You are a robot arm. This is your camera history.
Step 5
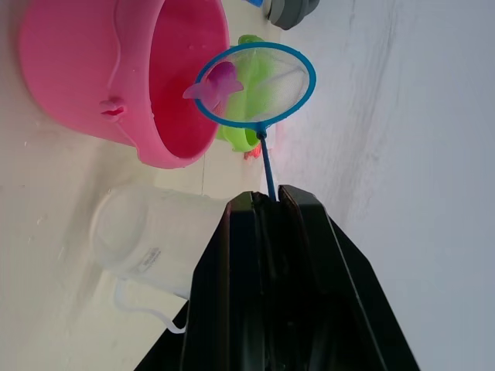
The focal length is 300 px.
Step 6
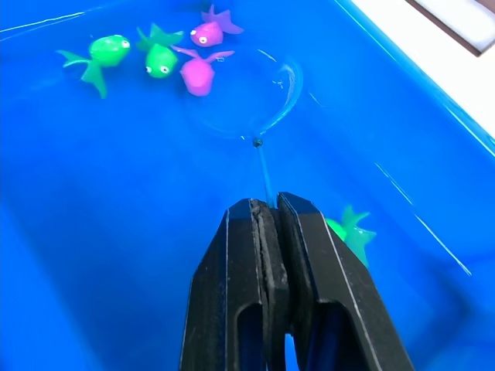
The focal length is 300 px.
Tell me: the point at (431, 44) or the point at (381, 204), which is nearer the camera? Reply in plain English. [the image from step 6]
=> Between the point at (381, 204) and the point at (431, 44), the nearer to the camera turns out to be the point at (381, 204).
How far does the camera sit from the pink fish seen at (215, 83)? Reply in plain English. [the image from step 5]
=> From the lens, the pink fish seen at (215, 83) is about 168 millimeters away.
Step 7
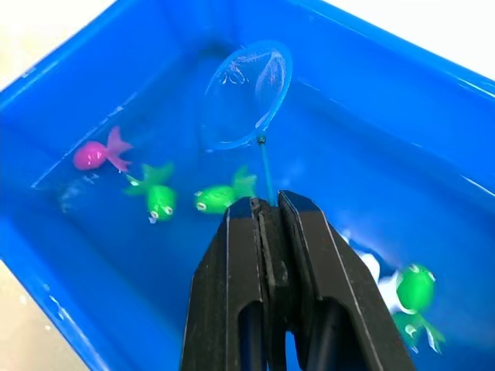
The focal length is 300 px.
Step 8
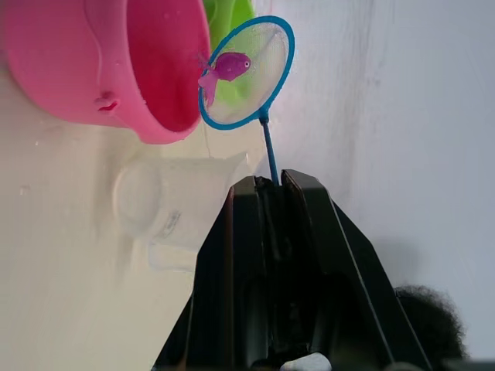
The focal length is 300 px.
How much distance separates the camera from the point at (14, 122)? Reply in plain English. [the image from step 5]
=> Seen from the camera, the point at (14, 122) lies at a depth of 165 millimeters.
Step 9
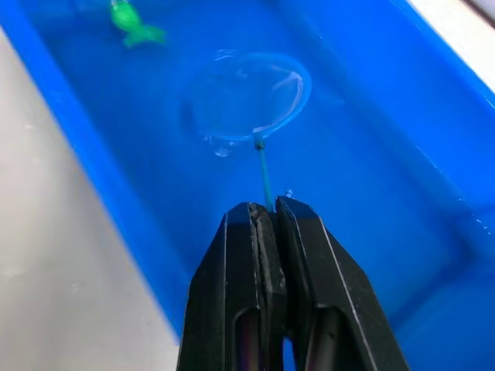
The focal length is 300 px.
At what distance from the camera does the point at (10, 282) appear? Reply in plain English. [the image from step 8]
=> Seen from the camera, the point at (10, 282) lies at a depth of 198 millimeters.
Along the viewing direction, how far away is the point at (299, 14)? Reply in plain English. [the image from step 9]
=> Measured from the camera, the point at (299, 14) is 218 millimeters away.
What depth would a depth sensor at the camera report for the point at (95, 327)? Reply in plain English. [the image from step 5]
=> Along the camera's viewing axis, the point at (95, 327) is 268 millimeters out.
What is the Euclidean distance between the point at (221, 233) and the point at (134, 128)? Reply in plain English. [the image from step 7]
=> The 3D distance between the point at (221, 233) and the point at (134, 128) comes to 160 millimeters.
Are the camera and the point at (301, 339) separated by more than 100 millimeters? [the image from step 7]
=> no
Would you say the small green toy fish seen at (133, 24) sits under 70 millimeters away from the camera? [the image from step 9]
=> no
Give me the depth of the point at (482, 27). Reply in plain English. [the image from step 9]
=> The point at (482, 27) sits 288 millimeters from the camera.
